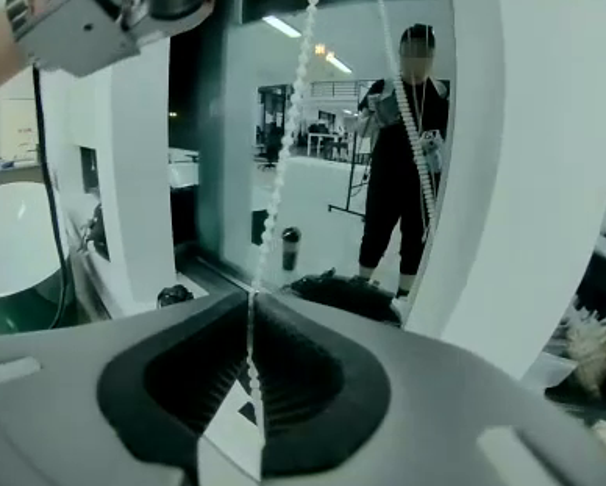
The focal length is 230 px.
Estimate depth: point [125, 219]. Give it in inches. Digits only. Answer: 24
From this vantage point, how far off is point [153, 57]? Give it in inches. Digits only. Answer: 18
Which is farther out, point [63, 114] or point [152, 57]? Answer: point [63, 114]
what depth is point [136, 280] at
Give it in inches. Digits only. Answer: 28
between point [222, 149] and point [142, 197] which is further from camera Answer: point [222, 149]
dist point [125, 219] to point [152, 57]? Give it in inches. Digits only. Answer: 20
